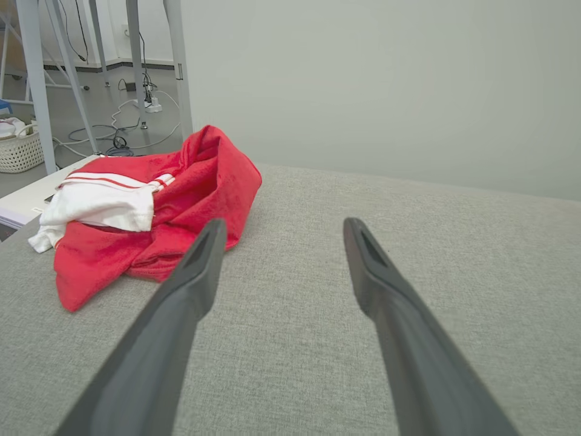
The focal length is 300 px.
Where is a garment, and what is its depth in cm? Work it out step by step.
Position in the image: (156, 211)
Edge pixels: (54, 255), (251, 161)
Apparent size = sqrt((251 - 54)**2 + (255 - 161)**2) = 218 px
Physical size ~ 19.1 cm
Distance from the camera = focal length * physical size / apparent size = 300 * 19.1 / 218 = 26.3 cm
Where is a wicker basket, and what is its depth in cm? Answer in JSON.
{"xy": [2, 148], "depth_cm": 104.8}
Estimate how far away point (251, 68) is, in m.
0.610
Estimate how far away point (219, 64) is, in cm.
61.9
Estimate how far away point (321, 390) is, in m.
0.189
